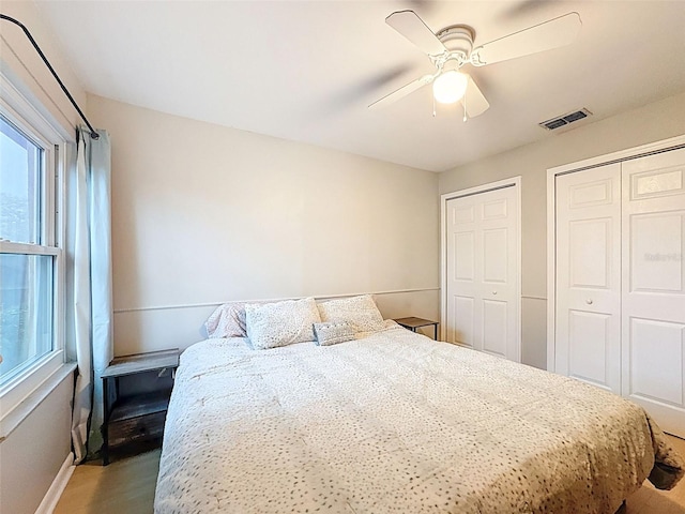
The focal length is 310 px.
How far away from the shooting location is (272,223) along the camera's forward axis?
290 cm

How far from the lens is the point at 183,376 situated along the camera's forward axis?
1789mm

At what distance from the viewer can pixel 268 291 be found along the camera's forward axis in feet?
9.41

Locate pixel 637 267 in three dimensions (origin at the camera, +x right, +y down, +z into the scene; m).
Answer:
(2.34, 0.08, 2.42)

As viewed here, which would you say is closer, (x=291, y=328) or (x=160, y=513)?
(x=160, y=513)

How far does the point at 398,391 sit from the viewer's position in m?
1.53

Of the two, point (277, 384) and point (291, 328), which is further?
point (291, 328)

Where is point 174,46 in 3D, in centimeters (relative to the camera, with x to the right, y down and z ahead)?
(-93, -117, 170)

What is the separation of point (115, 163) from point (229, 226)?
0.93 metres

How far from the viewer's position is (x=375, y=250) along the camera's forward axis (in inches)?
139

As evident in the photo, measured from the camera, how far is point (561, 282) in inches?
113

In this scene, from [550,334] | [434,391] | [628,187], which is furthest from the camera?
[550,334]

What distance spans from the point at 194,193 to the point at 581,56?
2800 millimetres

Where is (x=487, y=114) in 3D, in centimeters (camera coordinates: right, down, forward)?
(117, -115, 245)

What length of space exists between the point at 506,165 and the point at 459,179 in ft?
1.95

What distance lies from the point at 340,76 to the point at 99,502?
9.16 ft

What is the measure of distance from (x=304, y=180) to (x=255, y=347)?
5.50ft

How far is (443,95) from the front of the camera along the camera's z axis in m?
1.62

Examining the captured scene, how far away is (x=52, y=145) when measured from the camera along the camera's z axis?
1.88 meters

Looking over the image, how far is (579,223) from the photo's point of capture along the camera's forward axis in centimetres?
275

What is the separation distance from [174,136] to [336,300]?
1985mm

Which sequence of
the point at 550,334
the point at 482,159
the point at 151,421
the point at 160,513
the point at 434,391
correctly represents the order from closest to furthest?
1. the point at 160,513
2. the point at 434,391
3. the point at 151,421
4. the point at 550,334
5. the point at 482,159

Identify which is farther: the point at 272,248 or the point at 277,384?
the point at 272,248
